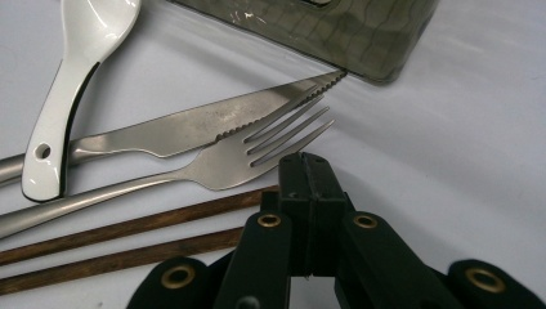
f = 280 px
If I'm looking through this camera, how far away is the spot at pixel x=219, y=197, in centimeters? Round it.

12

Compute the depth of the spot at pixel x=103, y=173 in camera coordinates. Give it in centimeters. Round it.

12

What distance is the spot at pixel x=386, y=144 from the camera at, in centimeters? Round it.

12

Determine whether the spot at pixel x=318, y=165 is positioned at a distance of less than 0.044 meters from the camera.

no

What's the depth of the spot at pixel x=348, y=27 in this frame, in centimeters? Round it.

11

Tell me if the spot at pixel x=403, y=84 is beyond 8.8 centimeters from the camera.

yes

